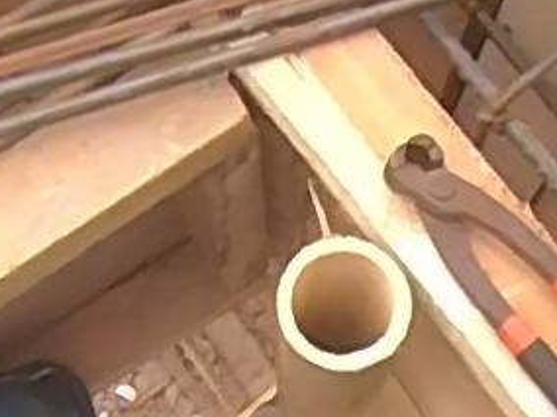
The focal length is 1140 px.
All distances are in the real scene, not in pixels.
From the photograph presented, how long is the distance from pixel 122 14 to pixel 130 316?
0.312 meters

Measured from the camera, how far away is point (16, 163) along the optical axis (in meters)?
0.533

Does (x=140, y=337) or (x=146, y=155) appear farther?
(x=140, y=337)

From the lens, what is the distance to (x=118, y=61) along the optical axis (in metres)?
0.524

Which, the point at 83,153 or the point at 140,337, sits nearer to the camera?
the point at 83,153

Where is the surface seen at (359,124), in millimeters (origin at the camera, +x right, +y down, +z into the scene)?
(38, -40, 536)

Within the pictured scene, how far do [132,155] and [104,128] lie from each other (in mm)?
19

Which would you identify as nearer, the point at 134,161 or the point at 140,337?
the point at 134,161

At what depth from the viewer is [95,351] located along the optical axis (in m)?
0.800

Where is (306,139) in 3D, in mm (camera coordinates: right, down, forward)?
(13, -32, 539)

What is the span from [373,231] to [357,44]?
0.301 feet

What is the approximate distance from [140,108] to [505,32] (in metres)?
0.377

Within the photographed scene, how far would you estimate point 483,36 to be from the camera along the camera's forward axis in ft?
2.735

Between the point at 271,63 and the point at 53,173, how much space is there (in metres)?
0.115

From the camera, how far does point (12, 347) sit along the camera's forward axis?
783 millimetres

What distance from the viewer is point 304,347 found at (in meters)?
0.501

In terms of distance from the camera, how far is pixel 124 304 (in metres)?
0.804

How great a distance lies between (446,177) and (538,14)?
37.0cm

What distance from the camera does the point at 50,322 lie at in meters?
0.791

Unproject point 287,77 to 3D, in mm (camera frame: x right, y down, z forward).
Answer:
(4, -62, 538)

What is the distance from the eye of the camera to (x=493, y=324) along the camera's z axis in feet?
1.623
